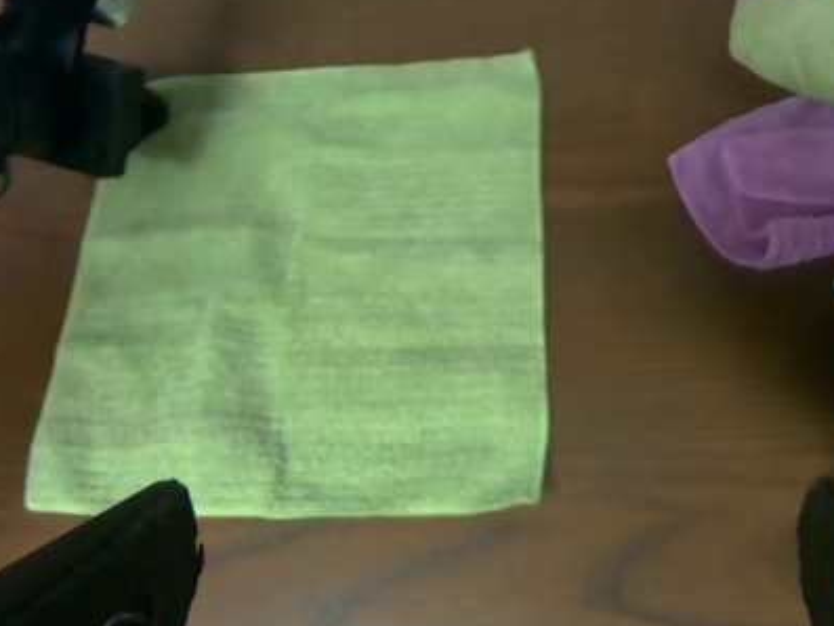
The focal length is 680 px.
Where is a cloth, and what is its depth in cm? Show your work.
Pixel: (299, 358)
Opposite edges: (75, 294), (541, 282)
Apparent size = sqrt((541 - 75)^2 + (294 - 282)^2) = 466 px
Actual size ≈ 29.9 cm
Depth = focal length * actual size / apparent size = 680 * 29.9 / 466 = 43.6 cm
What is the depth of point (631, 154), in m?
0.43
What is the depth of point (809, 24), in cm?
40.1
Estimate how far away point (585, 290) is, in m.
0.40
